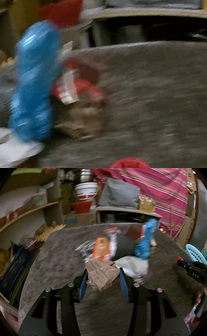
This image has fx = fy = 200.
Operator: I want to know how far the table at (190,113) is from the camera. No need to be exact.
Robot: That's 22 centimetres.
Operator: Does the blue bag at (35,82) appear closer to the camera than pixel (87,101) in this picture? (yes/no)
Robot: Yes
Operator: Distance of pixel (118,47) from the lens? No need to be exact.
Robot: Maybe 47 centimetres.
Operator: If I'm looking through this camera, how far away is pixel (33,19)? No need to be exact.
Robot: Approximately 98 centimetres.
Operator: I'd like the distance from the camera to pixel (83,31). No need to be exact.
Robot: It's roughly 79 centimetres from the lens.
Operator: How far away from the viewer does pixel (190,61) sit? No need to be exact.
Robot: Pixel (190,61) sits about 35 centimetres away.
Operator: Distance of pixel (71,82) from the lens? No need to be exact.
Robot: It's about 20 centimetres away.
